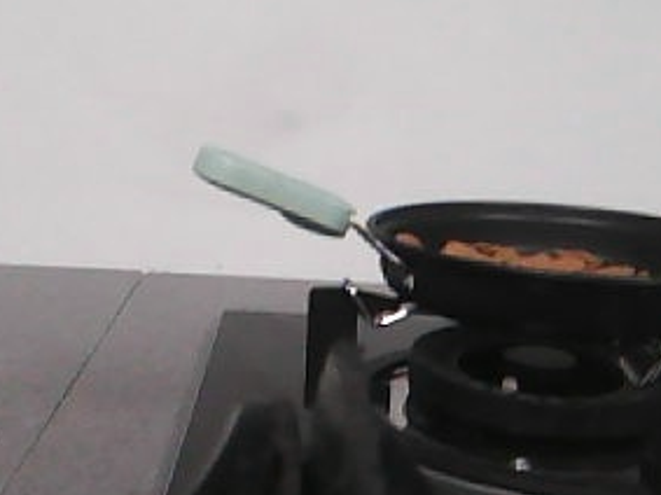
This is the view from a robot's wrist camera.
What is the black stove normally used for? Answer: It is normally used for heating and cooking food.
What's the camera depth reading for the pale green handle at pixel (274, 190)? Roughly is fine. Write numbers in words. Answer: Four hundred twenty-one millimetres.
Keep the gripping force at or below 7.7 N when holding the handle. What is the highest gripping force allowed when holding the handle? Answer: 7.7 N
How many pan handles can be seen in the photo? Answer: One handle
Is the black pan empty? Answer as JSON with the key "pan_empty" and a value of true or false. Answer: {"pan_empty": false}
